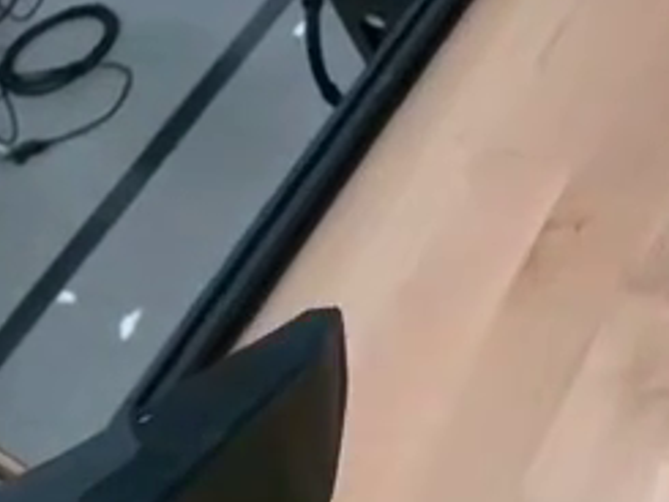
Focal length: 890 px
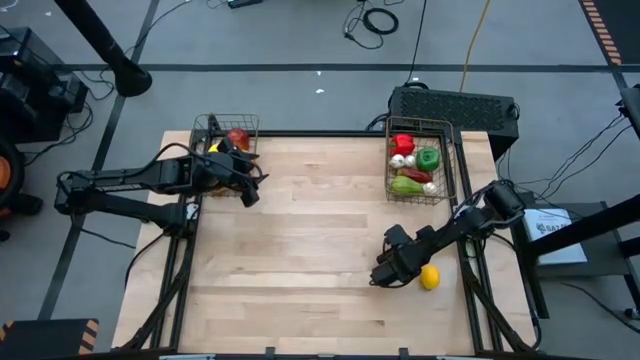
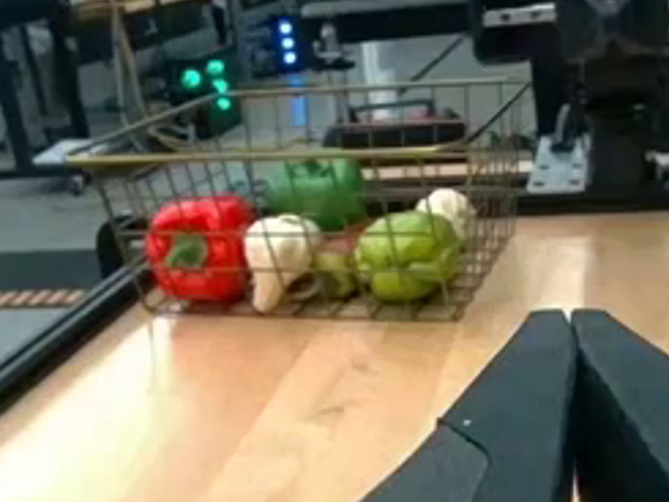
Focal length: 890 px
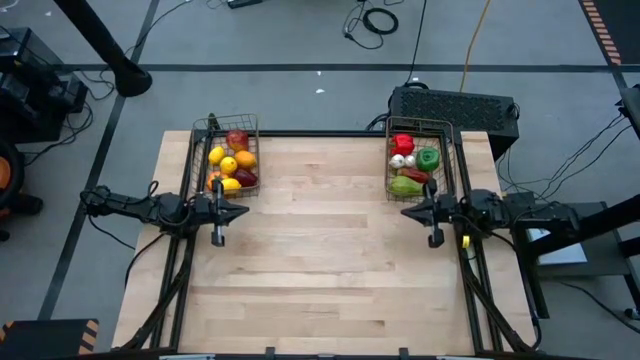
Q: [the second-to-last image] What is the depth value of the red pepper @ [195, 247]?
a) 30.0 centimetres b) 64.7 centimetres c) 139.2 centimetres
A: b) 64.7 centimetres
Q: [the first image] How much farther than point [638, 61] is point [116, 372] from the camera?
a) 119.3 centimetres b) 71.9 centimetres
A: a) 119.3 centimetres
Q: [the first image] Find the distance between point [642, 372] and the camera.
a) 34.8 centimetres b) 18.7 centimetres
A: a) 34.8 centimetres
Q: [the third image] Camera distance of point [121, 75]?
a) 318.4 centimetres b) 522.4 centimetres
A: b) 522.4 centimetres
